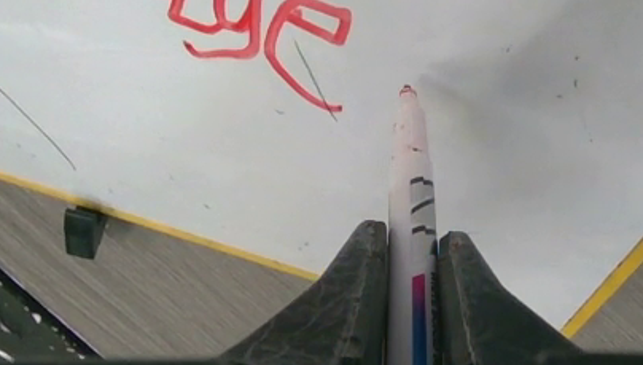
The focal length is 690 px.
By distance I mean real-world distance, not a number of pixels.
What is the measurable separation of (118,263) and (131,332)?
3.7cm

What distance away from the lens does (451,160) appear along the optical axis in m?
0.22

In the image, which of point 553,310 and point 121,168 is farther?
point 121,168

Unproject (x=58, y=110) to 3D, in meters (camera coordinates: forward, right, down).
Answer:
(0.278, -0.098, -0.028)

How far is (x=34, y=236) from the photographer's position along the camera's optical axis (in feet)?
1.26

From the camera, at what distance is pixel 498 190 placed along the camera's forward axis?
0.22 meters

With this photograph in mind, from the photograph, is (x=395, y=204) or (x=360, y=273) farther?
(x=395, y=204)

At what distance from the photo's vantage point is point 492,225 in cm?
23.6

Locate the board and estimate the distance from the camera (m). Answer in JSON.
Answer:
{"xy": [589, 110], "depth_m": 0.178}

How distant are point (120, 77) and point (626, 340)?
261 millimetres

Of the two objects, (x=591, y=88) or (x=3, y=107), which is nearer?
(x=591, y=88)

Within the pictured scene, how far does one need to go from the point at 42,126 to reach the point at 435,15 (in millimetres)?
183

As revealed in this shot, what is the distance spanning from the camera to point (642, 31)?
5.98 inches

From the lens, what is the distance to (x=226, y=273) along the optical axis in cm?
36.5

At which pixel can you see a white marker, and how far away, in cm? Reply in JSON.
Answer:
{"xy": [411, 198], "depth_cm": 14.1}

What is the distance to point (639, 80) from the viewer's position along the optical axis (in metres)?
0.16

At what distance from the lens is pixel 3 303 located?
394 millimetres

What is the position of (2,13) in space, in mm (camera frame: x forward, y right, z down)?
(240, -102, -55)

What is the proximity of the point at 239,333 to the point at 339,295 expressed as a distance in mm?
276
